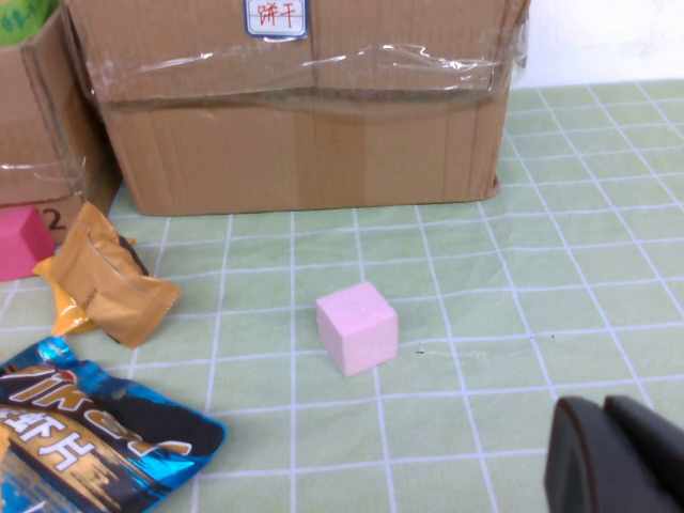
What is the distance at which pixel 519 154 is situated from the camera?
580 millimetres

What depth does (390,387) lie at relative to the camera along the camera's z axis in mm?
376

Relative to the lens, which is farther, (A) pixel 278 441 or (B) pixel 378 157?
(B) pixel 378 157

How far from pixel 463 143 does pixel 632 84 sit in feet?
1.029

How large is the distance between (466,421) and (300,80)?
246mm

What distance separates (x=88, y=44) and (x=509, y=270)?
31.6 cm

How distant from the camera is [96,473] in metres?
0.299

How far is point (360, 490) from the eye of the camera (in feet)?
1.069

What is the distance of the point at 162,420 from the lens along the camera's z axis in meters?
0.334

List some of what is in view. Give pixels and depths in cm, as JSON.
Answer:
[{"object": "pink cube", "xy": [358, 326], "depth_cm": 36.6}]

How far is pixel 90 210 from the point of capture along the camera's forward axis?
0.405 meters

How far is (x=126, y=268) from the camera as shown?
0.382 m

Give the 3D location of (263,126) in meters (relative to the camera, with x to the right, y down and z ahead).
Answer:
(-0.054, -0.102, 0.461)

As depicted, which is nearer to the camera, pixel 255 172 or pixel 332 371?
pixel 332 371

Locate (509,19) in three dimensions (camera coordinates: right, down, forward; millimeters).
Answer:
(107, -159, 414)

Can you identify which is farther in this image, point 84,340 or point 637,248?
point 637,248

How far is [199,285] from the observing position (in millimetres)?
449

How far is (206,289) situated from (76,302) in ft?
0.273
